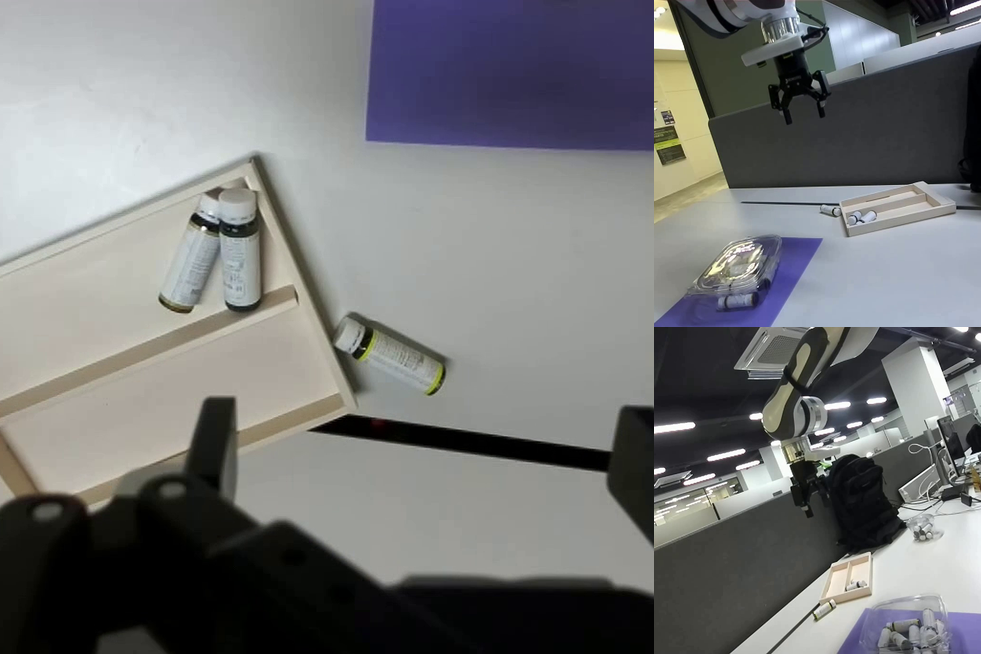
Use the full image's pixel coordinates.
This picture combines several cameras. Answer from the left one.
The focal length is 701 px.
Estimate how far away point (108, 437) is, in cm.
50.5
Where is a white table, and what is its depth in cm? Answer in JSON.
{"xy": [589, 288], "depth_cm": 47.7}
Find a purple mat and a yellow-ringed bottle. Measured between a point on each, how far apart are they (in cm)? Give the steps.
Purple mat: pixel (570, 87), depth ≈ 42.8 cm
Yellow-ringed bottle: pixel (394, 357), depth ≈ 46.9 cm
Offset in the image plane ≈ 19.4 cm
Depth offset = 46.9 − 42.8 = 4.1 cm
Straight-line distance = √(offset in the image plane² + depth offset²) = √(19.4² + 4.1²) = 19.8 cm
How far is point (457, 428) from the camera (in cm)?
51.6
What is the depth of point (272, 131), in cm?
43.4
